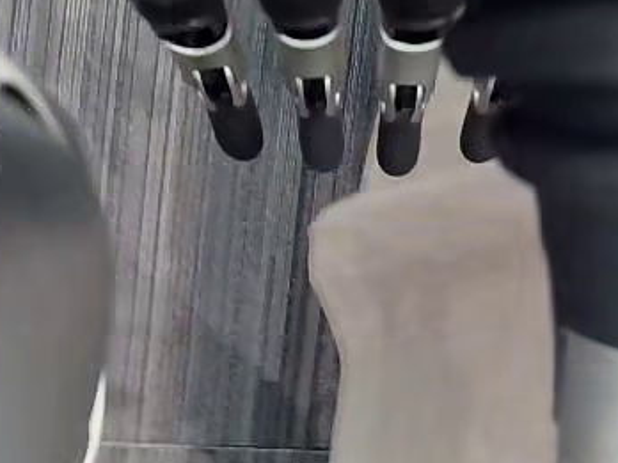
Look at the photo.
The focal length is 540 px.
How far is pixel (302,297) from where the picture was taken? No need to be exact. About 57cm.
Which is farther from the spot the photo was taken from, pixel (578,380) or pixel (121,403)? Pixel (121,403).
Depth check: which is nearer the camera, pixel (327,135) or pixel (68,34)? Pixel (327,135).
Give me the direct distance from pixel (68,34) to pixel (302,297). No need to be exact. About 32cm.
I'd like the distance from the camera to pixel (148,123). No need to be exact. About 55cm.
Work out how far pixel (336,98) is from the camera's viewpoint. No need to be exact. About 16cm.
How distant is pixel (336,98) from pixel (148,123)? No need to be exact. About 43cm.
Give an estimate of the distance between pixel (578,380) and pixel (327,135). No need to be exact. About 12cm.
